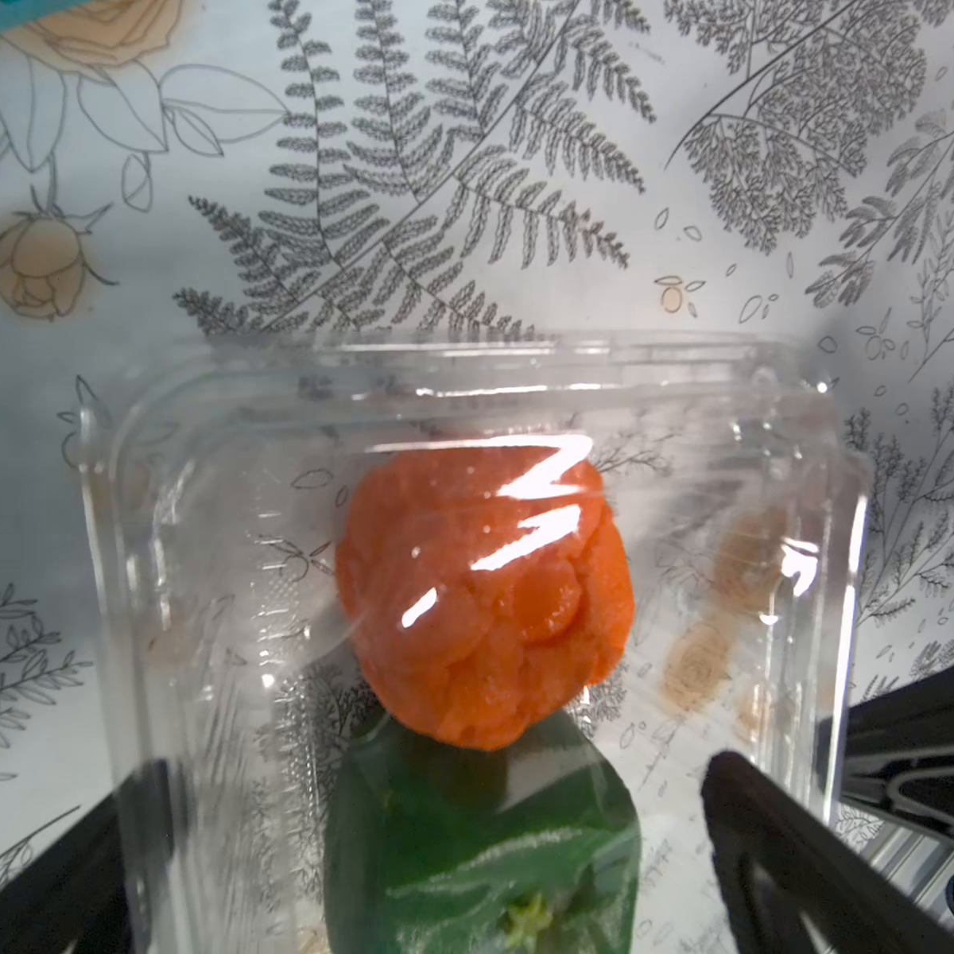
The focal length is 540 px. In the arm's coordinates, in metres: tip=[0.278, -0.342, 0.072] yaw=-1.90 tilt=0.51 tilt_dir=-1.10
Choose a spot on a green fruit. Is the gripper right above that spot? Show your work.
Green fruit: pixel (483, 849)
Going straight down, the gripper lands at: (420, 749)
Error right in the picture ≈ 0.005 m
Error up in the picture ≈ -0.008 m
Picture right, in the arm's axes = (cos(yaw), sin(yaw)) = (cos(-1.90), sin(-1.90)) = (-0.323, -0.946)
Picture up, in the arm's axes = (-sin(yaw), cos(yaw)) = (0.946, -0.323)
Move = error right × picture right + error up × picture up = 0.005 × (-0.323, -0.946) + (-0.008) × (0.946, -0.323) = (-0.009, -0.002) m
Goal = tip + move = (0.278, -0.342) + (-0.009, -0.002) = (0.269, -0.344) m
Length of the move = √((-0.009)² + (-0.002)²) = 0.009 m
Lined up (within 0.02 m)? 0.009 < 0.02, so yes
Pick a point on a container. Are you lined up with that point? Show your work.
Container: pixel (234, 445)
Going straight down, the gripper lands at: (420, 749)
Error right in the picture ≈ -0.031 m
Error up in the picture ≈ 0.054 m
Picture right, in the arm's axes = (cos(yaw), sin(yaw)) = (cos(-1.90), sin(-1.90)) = (-0.323, -0.946)
Picture up, in the arm's axes = (-sin(yaw), cos(yaw)) = (0.946, -0.323)
Move = error right × picture right + error up × picture up = -0.031 × (-0.323, -0.946) + 0.054 × (0.946, -0.323) = (0.061, 0.012) m
Goal = tip + move = (0.278, -0.342) + (0.061, 0.012) = (0.339, -0.330) m
Length of the move = √(0.061² + 0.012²) = 0.062 m
Lined up (within 0.02 m)? 0.062 ≥ 0.02, so no
